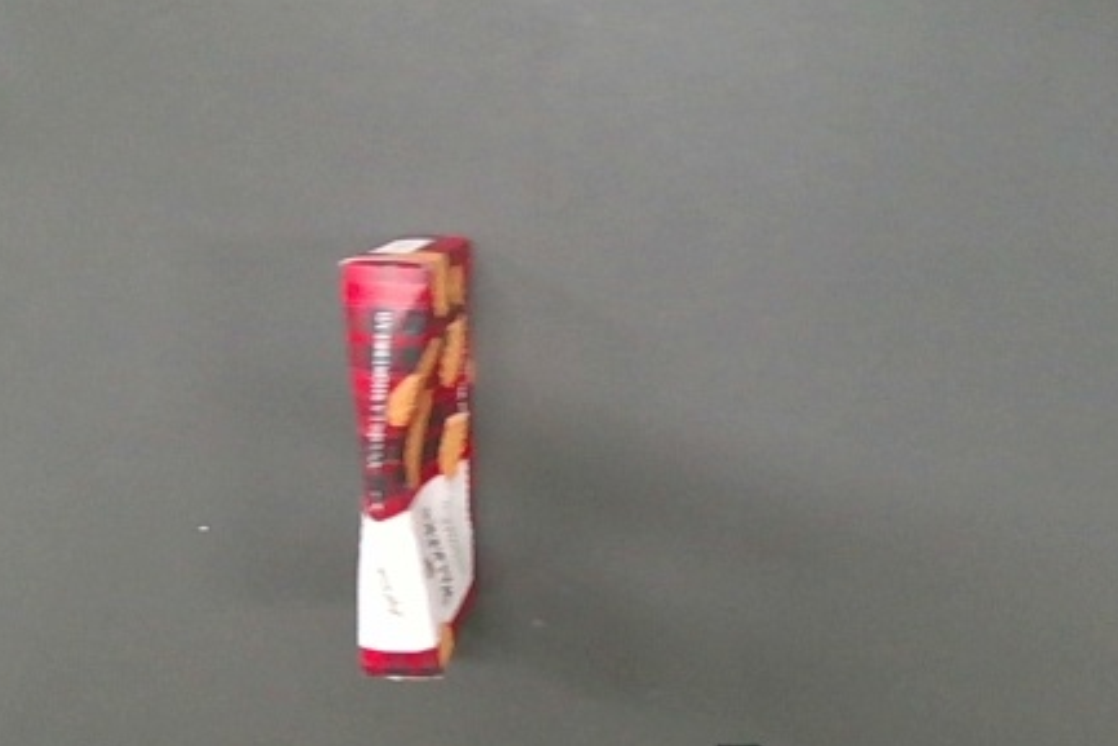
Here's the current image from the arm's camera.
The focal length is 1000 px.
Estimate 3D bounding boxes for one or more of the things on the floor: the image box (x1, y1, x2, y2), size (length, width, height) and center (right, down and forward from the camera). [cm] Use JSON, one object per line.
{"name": "red snack box", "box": [341, 235, 475, 676], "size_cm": [21.2, 4.9, 11.0], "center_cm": [-7.2, 3.7, 52.1]}

